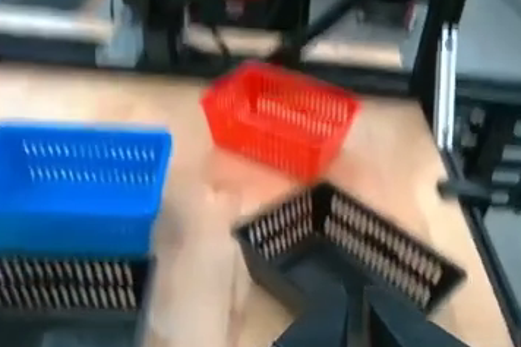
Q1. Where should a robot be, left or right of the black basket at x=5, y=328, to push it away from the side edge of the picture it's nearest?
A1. left

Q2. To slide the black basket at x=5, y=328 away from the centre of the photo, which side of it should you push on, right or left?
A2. right

